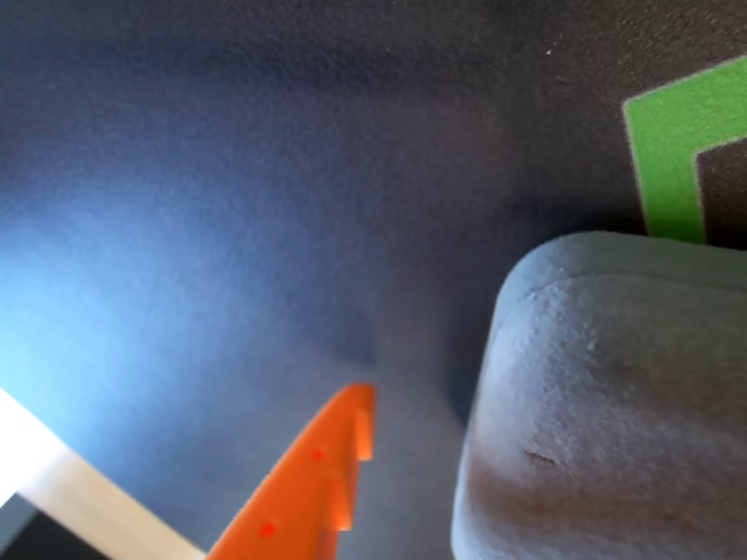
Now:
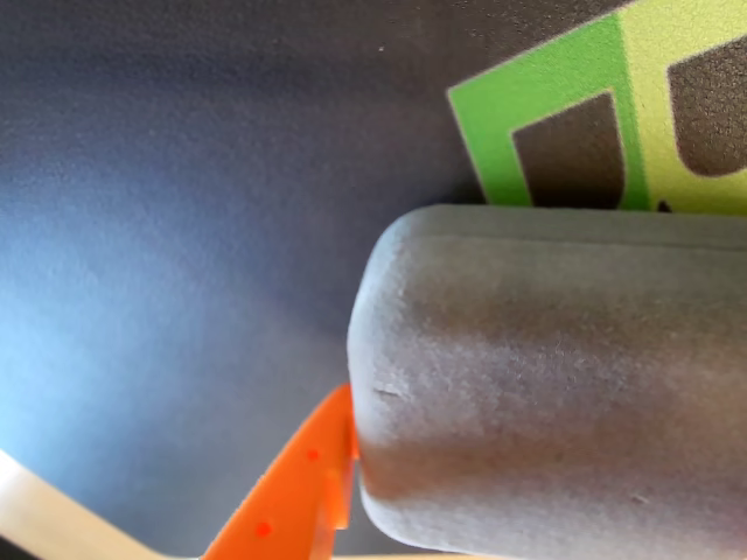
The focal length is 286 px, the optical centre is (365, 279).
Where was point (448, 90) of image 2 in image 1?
moved
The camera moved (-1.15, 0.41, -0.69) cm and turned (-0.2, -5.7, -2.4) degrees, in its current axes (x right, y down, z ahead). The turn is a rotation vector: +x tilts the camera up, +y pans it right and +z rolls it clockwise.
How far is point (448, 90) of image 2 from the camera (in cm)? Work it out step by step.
Match in image 1: it moved, so can't triangulate
Depth by eye ≈ 9.5 cm
